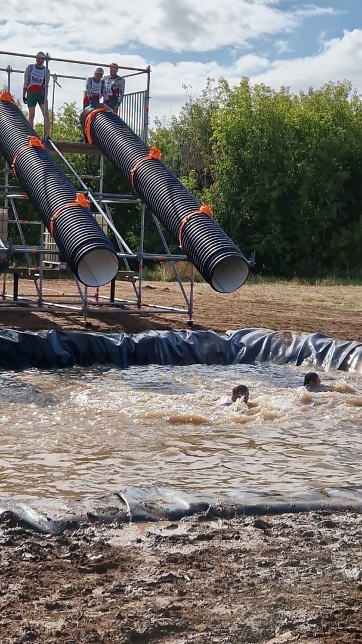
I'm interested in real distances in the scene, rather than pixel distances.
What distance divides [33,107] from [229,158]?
1433 cm

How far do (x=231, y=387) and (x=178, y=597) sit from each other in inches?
231

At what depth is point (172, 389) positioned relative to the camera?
885 cm

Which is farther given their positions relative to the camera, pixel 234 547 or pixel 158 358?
pixel 158 358

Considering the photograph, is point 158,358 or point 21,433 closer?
point 21,433

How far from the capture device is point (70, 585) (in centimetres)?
333

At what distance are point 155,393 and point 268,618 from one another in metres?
5.46

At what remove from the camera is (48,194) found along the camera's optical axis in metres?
11.7

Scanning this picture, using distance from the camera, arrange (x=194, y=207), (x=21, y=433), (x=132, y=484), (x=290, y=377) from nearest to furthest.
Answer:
(x=132, y=484) < (x=21, y=433) < (x=290, y=377) < (x=194, y=207)

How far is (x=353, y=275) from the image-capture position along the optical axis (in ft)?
83.4

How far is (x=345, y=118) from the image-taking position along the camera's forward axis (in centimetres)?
2797

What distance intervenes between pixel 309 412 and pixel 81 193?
5369 millimetres

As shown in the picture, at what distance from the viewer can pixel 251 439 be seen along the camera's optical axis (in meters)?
6.82

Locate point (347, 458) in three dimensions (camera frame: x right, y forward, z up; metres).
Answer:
(1.33, 6.21, -1.09)

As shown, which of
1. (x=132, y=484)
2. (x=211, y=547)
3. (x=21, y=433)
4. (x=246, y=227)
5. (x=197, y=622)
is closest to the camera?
(x=197, y=622)

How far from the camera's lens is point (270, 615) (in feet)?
10.2

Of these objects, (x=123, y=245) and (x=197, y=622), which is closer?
(x=197, y=622)

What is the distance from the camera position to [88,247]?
1020 centimetres

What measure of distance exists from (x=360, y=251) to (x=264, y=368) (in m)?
17.7

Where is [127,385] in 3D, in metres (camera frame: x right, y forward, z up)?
(-0.62, 9.03, -0.74)

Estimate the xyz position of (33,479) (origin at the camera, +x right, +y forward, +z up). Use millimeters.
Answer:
(-1008, 5336, -1075)

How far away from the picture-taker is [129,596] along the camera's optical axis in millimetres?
3246

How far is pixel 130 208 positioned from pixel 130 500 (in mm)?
21097
